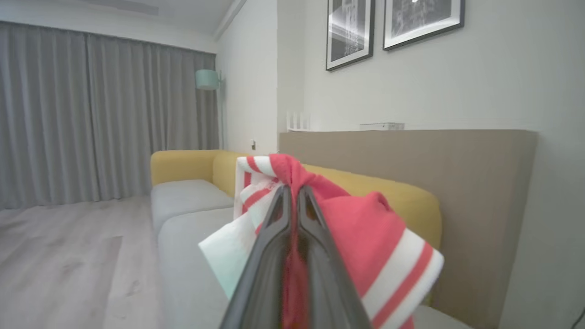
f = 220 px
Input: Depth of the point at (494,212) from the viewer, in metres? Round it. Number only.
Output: 0.71
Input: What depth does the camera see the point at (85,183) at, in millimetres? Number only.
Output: 2750
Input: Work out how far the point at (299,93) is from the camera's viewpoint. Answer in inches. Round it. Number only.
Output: 80
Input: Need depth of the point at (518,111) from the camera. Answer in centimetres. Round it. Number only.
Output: 84
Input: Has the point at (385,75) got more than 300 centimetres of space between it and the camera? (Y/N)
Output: N.
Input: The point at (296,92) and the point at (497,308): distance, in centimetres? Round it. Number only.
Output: 190
